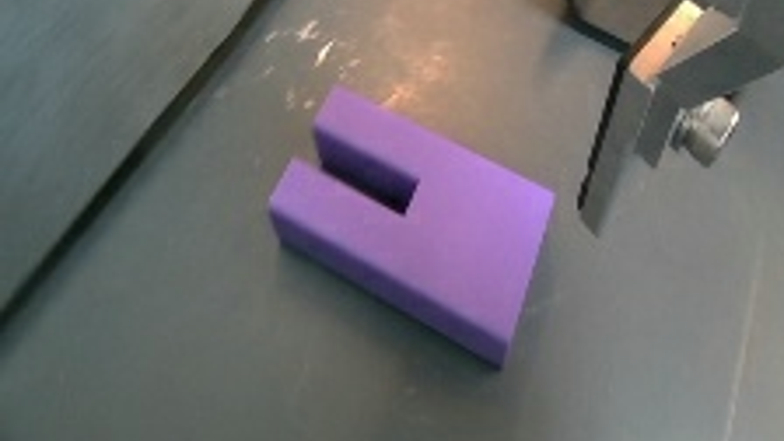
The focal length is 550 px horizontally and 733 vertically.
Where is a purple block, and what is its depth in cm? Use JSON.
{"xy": [428, 225], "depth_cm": 20.8}
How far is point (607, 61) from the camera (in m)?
0.272
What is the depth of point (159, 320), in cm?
21.2
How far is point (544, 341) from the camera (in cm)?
20.9
